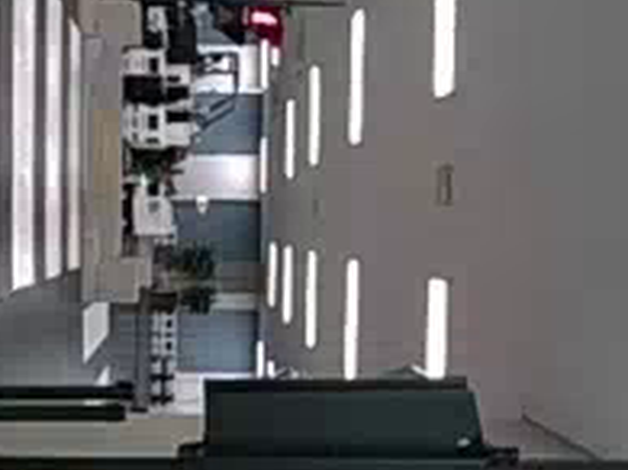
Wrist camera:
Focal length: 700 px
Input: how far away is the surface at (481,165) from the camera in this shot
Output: ~386.4 cm
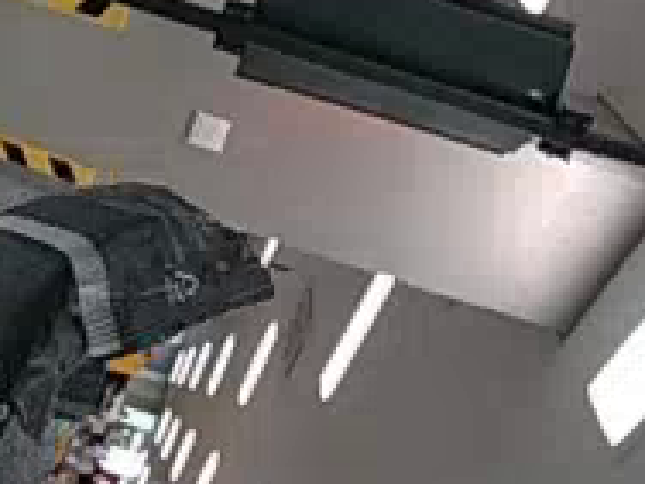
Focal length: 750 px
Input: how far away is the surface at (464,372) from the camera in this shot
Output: ~373.0 cm
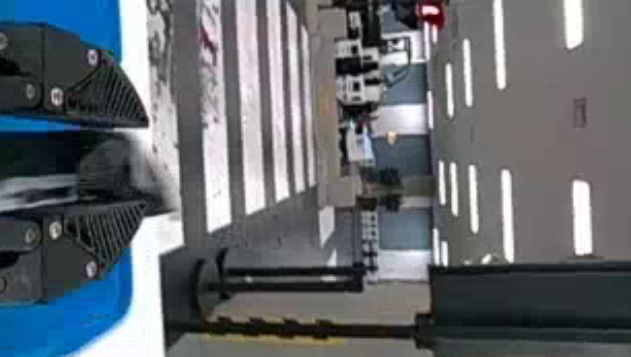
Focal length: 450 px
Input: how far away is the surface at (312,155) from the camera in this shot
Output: ~610.7 cm
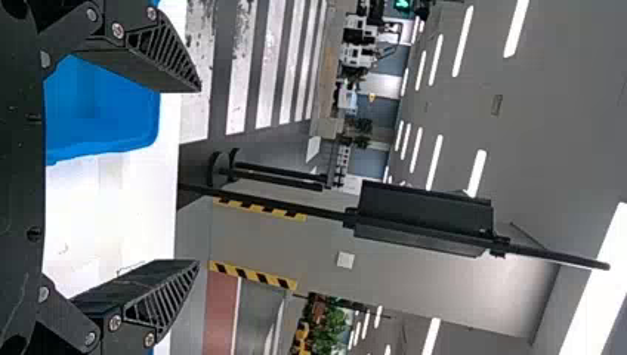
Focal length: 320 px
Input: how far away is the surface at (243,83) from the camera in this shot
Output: ~276.1 cm
